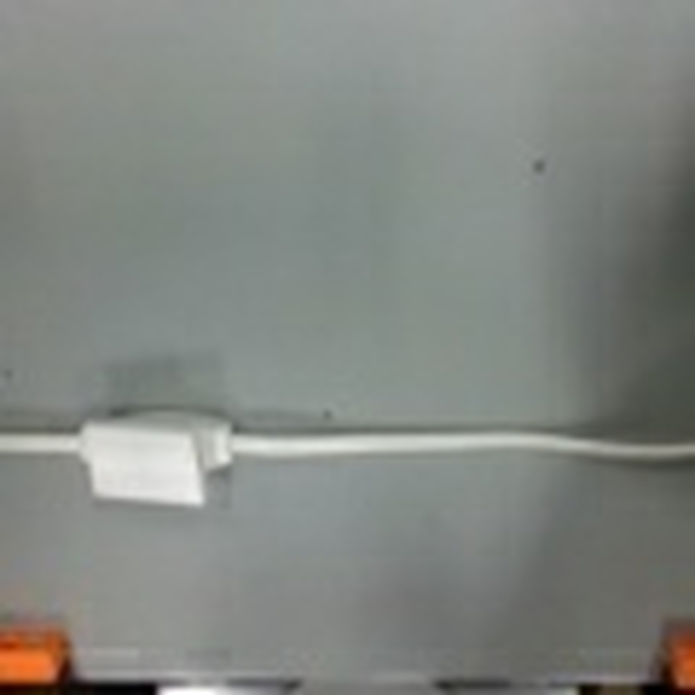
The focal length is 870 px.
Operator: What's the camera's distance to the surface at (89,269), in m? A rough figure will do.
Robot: 0.33
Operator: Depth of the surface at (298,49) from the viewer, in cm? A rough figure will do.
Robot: 30
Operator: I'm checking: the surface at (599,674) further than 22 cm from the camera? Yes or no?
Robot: Yes.
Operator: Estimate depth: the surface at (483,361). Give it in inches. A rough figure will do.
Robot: 13
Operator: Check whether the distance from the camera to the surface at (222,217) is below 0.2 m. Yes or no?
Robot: No.
